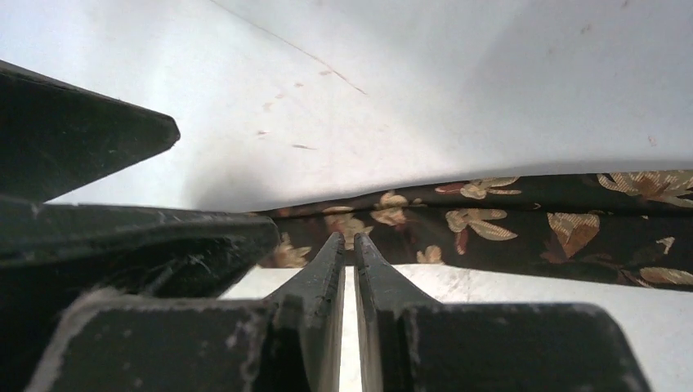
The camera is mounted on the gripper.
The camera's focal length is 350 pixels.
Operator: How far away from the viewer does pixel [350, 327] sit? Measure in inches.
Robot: 9.5in.
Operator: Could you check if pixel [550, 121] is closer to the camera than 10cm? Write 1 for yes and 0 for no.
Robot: 0
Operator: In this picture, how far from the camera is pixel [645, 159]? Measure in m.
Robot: Close to 0.155m.
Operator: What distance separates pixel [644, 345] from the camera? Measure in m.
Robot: It's about 0.031m away.
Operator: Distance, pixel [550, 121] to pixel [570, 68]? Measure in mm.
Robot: My estimate is 24mm.
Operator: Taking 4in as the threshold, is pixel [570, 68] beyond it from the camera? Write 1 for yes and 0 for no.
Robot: 1
